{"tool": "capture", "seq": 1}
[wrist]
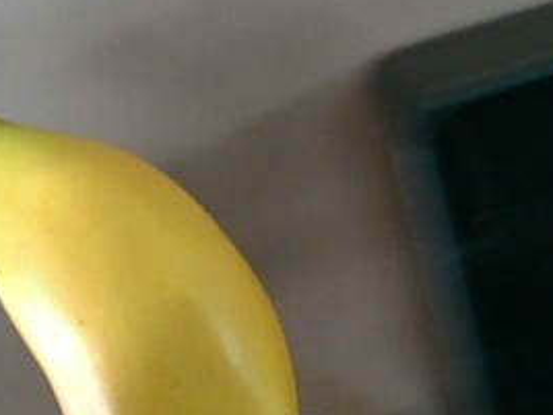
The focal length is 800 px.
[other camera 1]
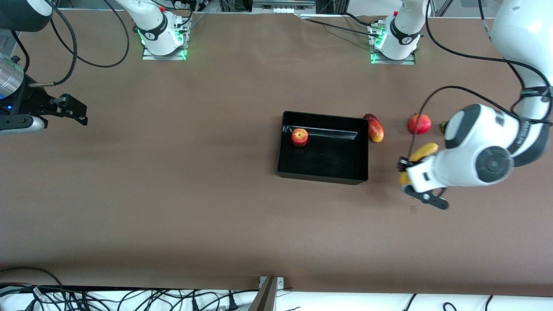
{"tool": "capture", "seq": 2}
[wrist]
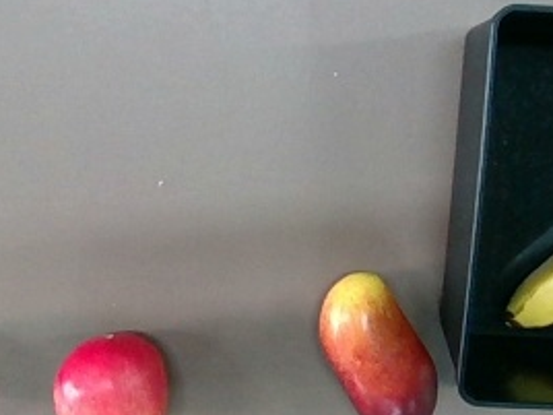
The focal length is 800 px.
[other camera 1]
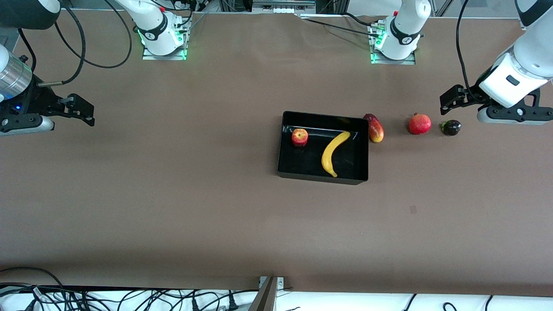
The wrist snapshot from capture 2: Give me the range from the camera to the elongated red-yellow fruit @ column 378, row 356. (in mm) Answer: 537 mm
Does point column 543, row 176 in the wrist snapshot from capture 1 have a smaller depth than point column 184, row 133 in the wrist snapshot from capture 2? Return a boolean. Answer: true
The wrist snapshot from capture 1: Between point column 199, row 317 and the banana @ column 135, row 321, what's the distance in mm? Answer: 10 mm
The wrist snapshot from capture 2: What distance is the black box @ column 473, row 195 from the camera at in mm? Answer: 483 mm
